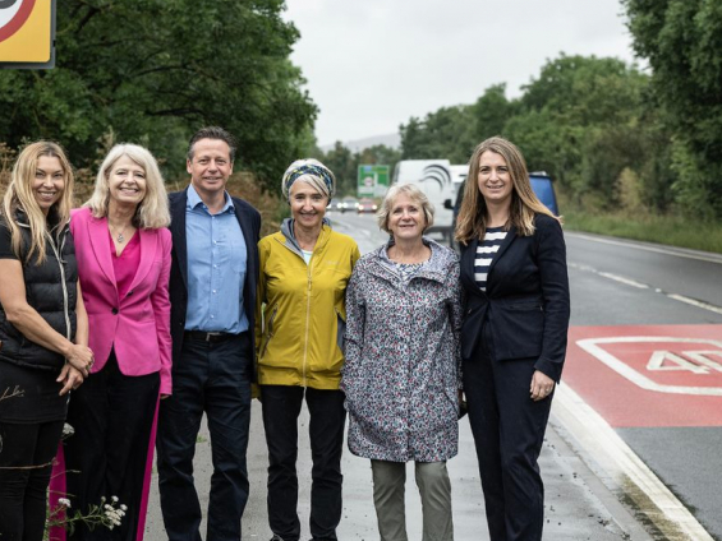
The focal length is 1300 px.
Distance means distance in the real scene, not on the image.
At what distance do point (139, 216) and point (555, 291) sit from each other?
69.9 inches

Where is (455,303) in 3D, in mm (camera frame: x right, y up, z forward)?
(411, -142, 5699)

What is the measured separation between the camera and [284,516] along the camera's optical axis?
5714mm

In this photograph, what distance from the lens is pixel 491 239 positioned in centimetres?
569

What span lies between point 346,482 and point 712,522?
2.01 meters

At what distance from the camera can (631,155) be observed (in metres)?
64.3

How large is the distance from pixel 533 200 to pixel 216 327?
4.85 feet

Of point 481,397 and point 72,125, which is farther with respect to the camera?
point 72,125

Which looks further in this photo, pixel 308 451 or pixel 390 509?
pixel 308 451

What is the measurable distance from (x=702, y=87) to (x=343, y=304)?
31224 millimetres

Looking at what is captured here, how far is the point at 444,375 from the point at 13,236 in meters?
1.97

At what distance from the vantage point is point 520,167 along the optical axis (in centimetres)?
568

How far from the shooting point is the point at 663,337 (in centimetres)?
1485

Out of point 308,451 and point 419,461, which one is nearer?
point 419,461

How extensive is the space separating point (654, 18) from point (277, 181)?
53.4 ft

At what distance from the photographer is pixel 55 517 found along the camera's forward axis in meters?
5.32

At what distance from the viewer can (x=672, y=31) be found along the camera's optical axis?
34.7 meters

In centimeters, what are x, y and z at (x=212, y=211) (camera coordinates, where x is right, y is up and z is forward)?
(-65, 26, 568)

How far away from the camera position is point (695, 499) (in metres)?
7.35

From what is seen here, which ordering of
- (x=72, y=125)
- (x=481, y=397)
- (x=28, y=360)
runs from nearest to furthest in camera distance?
(x=28, y=360)
(x=481, y=397)
(x=72, y=125)

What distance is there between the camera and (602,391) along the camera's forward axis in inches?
442

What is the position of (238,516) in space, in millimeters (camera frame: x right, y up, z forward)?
(-534, -1072, 5661)

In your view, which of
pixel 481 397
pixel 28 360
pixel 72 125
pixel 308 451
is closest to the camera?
pixel 28 360
